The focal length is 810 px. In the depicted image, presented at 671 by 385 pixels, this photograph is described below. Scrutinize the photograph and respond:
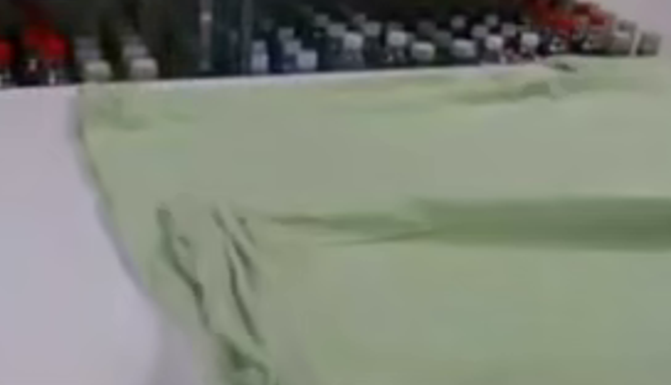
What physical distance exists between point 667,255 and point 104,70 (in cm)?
98.7

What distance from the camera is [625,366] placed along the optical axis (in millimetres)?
279

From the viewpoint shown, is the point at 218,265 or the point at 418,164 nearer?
the point at 218,265

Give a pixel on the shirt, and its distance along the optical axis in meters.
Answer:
[573,250], 0.352 meters

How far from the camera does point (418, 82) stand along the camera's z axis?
0.535 metres

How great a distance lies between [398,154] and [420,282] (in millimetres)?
128

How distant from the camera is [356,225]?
34.9 cm

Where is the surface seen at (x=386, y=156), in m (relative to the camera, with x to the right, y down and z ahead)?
(0.026, -0.018, 0.427)

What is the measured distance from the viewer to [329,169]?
408 mm

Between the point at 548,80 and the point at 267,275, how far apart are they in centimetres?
31.2

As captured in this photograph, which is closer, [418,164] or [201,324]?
[201,324]

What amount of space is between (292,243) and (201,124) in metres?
0.136

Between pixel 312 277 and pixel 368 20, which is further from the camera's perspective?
pixel 368 20

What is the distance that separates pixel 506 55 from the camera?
1504 mm

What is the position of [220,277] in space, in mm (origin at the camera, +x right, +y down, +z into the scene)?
(-43, 32, 301)

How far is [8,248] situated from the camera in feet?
1.037

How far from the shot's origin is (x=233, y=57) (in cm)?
117.3

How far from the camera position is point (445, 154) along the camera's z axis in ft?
1.438
